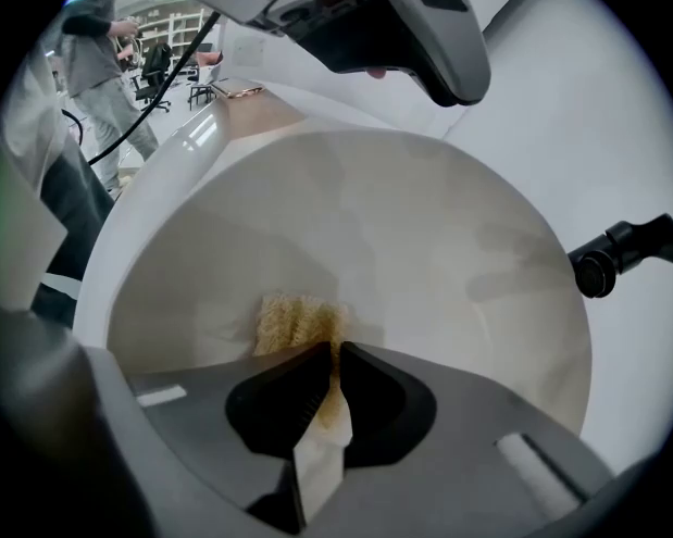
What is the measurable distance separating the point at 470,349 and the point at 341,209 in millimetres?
178

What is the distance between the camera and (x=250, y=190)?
0.100 metres

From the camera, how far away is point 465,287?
139mm

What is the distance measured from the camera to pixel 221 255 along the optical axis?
10.4 centimetres

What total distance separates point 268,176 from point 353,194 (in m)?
0.063

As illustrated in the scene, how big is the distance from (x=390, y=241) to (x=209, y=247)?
0.143 m

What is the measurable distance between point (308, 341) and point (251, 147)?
0.149m

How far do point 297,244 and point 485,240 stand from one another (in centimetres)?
17.0

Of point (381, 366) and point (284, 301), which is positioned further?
point (284, 301)

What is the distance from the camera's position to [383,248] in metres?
0.134

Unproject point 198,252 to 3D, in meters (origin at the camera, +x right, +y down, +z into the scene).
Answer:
(-0.103, -0.011, 0.101)

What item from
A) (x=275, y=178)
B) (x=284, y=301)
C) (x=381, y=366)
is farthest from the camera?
(x=284, y=301)

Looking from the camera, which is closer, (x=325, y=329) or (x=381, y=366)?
(x=381, y=366)

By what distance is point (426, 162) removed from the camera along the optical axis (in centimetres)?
10.5

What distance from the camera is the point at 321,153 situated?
0.332ft

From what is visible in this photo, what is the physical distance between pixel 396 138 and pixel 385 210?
5.6 cm

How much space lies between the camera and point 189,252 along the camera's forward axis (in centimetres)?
10.0

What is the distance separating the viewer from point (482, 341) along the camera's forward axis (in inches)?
4.87

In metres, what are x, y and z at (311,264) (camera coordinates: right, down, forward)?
(-0.018, -0.003, 0.117)

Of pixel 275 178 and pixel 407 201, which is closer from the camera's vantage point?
pixel 275 178

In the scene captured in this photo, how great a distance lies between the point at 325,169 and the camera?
0.105m

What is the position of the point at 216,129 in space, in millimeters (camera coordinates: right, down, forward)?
(-91, -105, 84)

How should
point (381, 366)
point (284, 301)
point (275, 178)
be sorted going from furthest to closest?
point (284, 301) → point (275, 178) → point (381, 366)
